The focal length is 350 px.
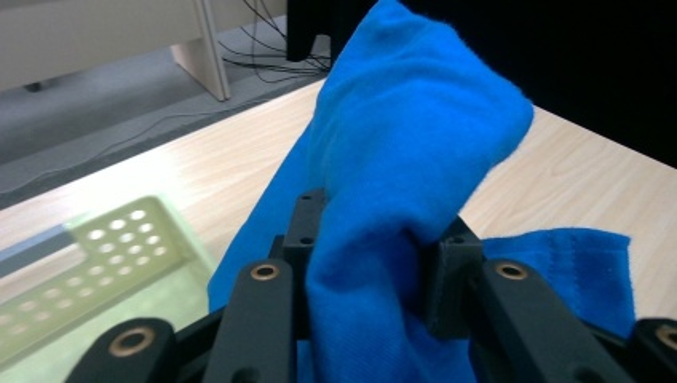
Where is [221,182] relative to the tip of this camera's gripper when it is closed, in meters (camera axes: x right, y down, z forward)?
(-0.142, -0.018, 0.277)

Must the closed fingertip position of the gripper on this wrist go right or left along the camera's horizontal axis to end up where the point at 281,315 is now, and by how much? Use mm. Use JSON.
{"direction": "left", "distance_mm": 19}

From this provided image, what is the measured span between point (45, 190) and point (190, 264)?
56.72 inches

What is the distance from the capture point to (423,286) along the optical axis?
0.280 feet

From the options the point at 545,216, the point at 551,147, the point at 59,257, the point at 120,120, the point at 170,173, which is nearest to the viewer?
the point at 59,257

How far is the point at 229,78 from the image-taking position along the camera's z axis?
1886mm

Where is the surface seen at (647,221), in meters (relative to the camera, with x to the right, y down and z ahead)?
(0.328, 0.031, 0.365)

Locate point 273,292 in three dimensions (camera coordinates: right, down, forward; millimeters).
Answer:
(-12, 19, 65)

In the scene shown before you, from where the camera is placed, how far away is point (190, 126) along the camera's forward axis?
5.370 ft

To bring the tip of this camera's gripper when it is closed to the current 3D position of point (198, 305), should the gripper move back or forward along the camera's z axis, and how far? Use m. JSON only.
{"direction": "forward", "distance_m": 0.173}

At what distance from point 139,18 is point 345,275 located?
1665 mm

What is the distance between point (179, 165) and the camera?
1.345 ft

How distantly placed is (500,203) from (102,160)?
1609 millimetres

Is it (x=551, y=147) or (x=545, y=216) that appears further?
(x=551, y=147)

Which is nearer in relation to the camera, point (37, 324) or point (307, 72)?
point (37, 324)

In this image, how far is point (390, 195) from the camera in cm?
7.3

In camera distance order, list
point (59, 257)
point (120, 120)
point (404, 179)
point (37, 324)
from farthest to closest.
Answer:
1. point (120, 120)
2. point (59, 257)
3. point (37, 324)
4. point (404, 179)

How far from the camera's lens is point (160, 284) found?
0.978 feet

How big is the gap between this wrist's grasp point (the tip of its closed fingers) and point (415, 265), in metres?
0.032

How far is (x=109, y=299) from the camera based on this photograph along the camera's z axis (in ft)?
0.937

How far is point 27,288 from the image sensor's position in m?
0.294

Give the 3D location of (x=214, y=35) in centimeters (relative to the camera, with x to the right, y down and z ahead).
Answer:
(-56.3, -71.1, 157.1)

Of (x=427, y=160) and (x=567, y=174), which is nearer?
(x=427, y=160)

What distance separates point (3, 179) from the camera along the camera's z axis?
1.368 metres

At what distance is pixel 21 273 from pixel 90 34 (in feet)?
4.445

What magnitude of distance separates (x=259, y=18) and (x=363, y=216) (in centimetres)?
191.3

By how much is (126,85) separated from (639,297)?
223.0 centimetres
